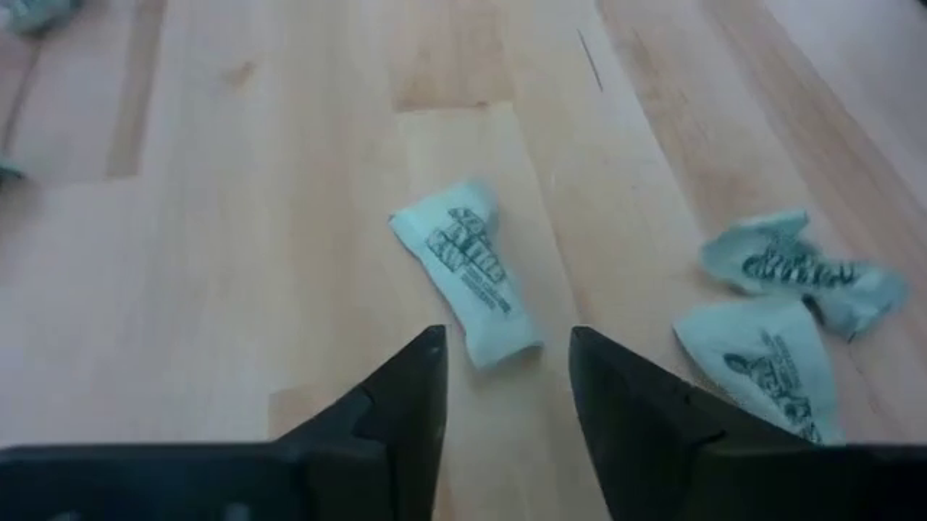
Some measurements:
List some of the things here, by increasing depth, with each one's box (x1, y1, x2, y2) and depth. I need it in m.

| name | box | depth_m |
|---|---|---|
| light blue candy wrapper | [674, 297, 844, 444] | 0.123 |
| light blue candy wrapper | [701, 210, 908, 342] | 0.136 |
| light blue candy wrapper | [390, 181, 543, 369] | 0.138 |

